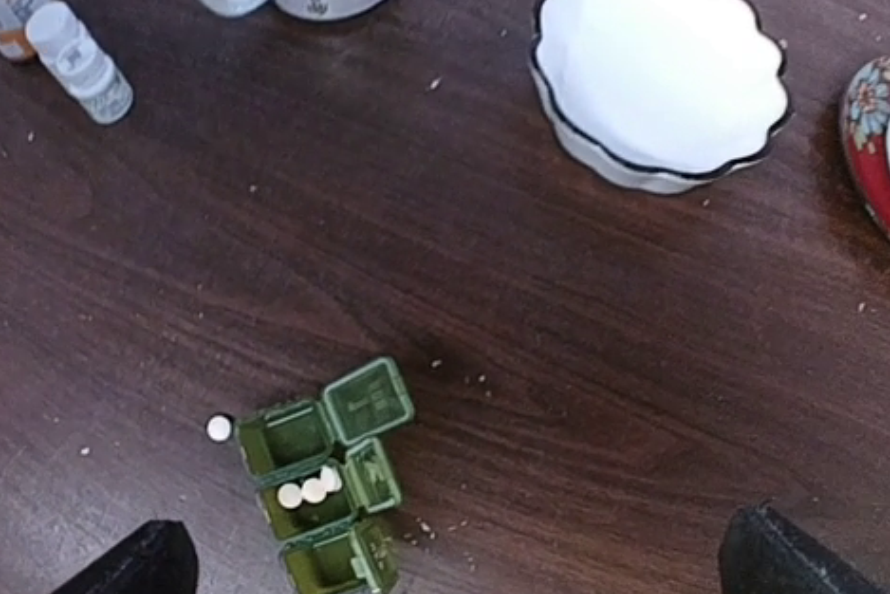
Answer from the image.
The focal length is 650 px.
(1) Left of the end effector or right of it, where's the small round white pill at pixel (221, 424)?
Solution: left
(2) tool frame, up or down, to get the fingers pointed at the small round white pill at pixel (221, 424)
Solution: down
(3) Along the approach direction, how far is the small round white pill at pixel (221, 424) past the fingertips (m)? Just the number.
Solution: 0.150
